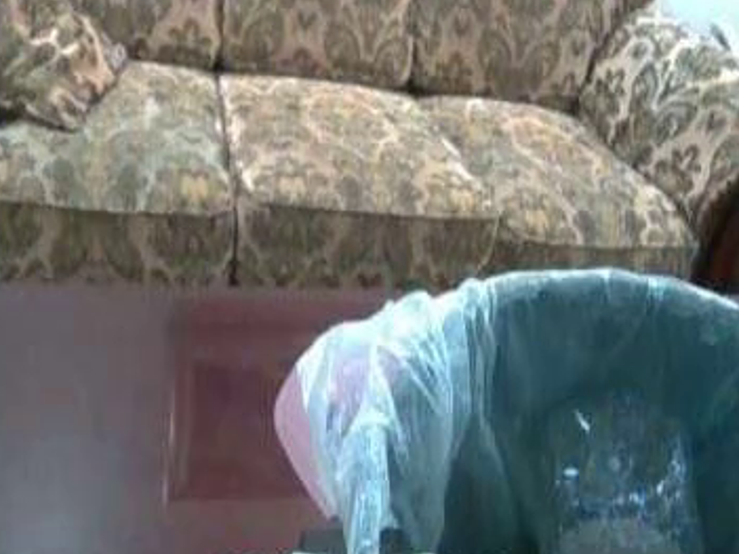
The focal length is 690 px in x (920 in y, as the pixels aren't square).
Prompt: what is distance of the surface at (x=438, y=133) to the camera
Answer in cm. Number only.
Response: 174.5

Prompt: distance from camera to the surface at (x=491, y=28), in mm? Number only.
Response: 1940

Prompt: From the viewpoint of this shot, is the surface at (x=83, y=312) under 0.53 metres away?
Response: no

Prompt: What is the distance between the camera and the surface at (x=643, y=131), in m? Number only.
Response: 1.856

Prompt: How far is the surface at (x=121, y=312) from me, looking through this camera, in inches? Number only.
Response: 35.2

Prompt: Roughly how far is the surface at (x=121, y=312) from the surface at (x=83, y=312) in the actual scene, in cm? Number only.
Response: 4.9

